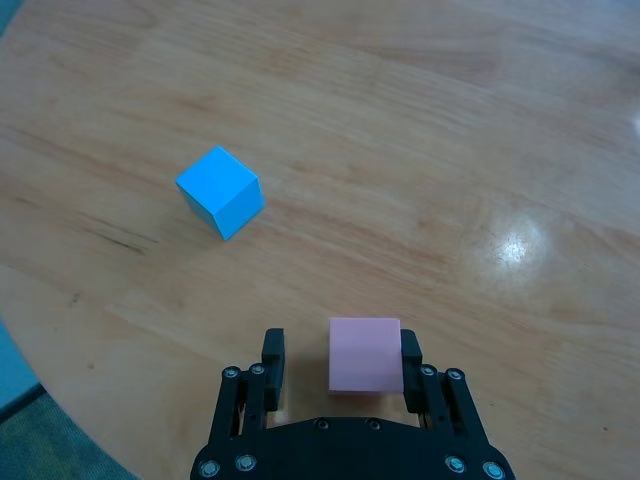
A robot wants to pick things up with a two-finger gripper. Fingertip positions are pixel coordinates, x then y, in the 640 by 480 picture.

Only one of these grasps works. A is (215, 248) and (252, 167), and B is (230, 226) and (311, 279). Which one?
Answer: A

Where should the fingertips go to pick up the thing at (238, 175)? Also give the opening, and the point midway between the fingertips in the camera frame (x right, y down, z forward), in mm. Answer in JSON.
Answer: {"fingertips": [[167, 241], [283, 172]], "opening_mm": 74, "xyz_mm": [-48, -21, 217]}

